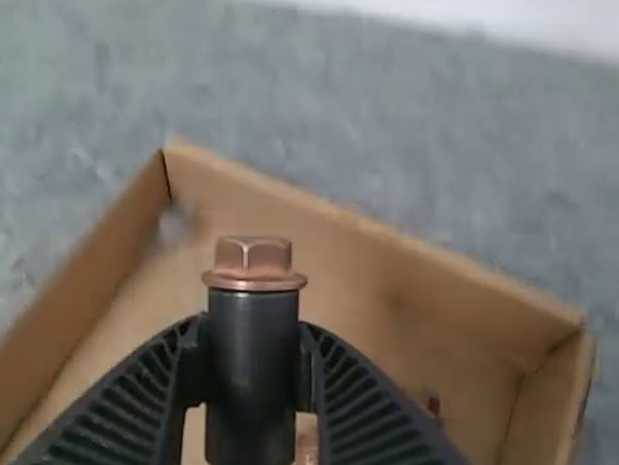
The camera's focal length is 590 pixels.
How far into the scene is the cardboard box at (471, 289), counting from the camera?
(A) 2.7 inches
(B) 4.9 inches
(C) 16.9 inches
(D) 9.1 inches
D
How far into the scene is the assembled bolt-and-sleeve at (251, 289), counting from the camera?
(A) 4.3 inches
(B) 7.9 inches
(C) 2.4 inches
A
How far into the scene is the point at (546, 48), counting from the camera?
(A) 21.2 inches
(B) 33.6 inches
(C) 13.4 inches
C
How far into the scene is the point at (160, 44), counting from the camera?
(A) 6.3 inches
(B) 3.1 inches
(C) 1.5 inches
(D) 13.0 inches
D
